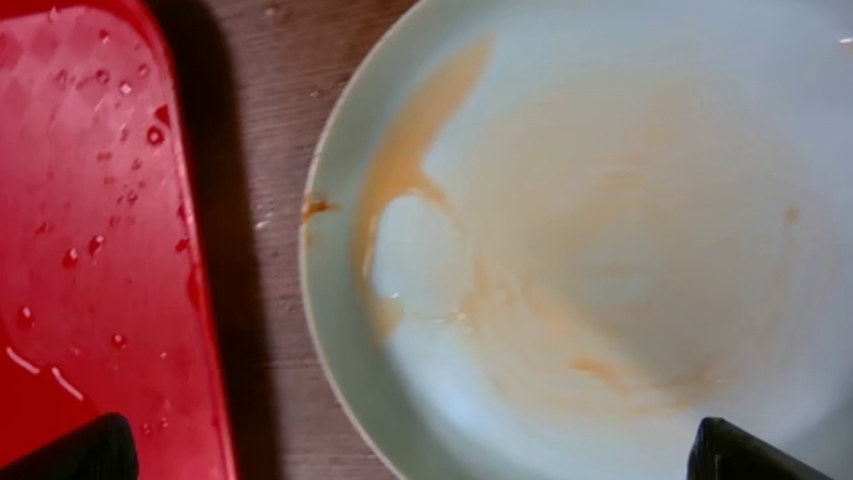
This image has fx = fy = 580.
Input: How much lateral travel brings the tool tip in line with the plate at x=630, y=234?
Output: 6.8 centimetres right
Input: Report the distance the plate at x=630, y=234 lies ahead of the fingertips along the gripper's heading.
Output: 9.2 centimetres
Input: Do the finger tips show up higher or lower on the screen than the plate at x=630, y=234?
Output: lower
